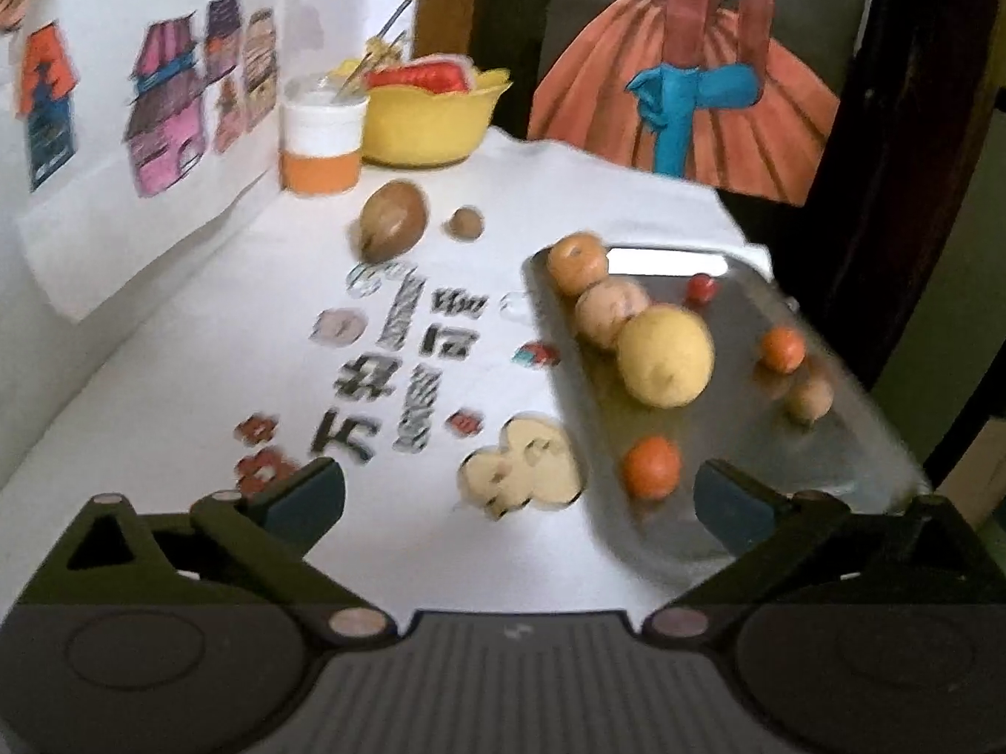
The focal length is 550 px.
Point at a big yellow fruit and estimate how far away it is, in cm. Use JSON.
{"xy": [664, 346], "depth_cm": 29.1}
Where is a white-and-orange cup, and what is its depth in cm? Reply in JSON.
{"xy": [322, 129], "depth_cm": 45.6}
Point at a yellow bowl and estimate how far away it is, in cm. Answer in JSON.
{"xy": [412, 129], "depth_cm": 53.7}
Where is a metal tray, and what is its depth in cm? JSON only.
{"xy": [849, 456], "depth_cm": 29.4}
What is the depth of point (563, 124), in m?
0.951
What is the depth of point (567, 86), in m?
0.909
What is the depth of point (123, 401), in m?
0.245
